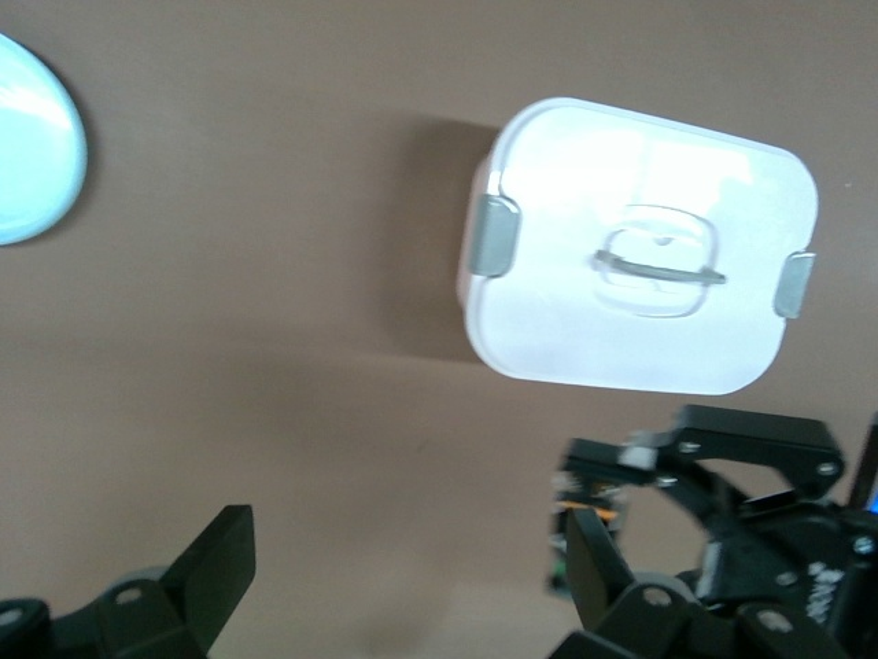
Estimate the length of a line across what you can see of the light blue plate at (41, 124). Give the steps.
Real size ≈ 14.1 cm
Opposite edges: (43, 65), (43, 231)
Size in the image = 231 − 65 = 166 px
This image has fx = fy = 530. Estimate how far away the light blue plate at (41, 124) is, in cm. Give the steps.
Distance = focal length × real size / size in the image = 530 × 14.1 / 166 = 45.0 cm
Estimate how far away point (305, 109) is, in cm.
51.8
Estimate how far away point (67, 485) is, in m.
0.55
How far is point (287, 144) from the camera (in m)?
0.52
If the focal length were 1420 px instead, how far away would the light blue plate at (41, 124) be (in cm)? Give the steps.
Distance = focal length × real size / size in the image = 1420 × 14.1 / 166 = 120.6 cm
